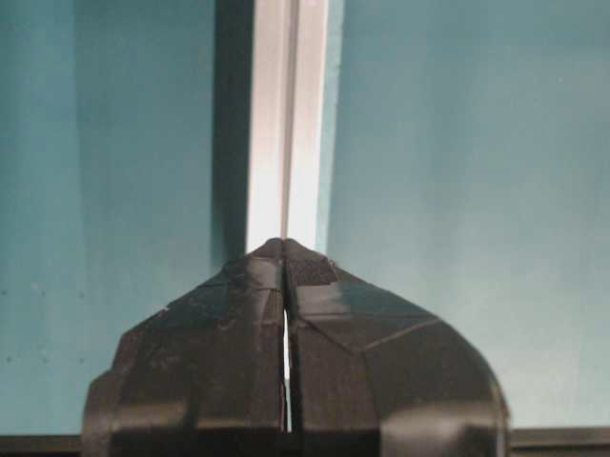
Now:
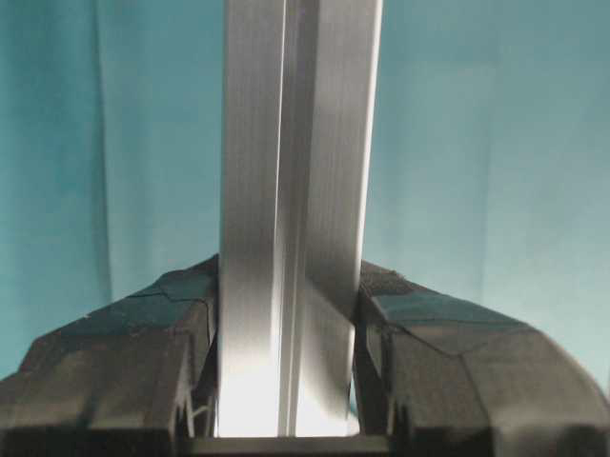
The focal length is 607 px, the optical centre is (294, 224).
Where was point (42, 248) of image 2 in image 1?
out of view
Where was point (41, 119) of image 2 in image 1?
out of view
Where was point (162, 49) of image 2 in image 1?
out of view
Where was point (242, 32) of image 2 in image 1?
moved
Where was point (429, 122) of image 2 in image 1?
[505, 90]
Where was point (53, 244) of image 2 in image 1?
out of view
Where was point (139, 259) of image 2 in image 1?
out of view
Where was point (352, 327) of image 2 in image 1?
moved
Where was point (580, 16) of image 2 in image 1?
out of view
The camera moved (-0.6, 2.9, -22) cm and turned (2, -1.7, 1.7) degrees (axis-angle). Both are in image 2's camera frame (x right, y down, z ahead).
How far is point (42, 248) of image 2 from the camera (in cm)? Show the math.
In image 1: out of view, so can't triangulate
Estimated depth ~ 51.2 cm
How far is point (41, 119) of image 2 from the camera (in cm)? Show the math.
In image 1: out of view, so can't triangulate
Estimated depth ~ 49.0 cm
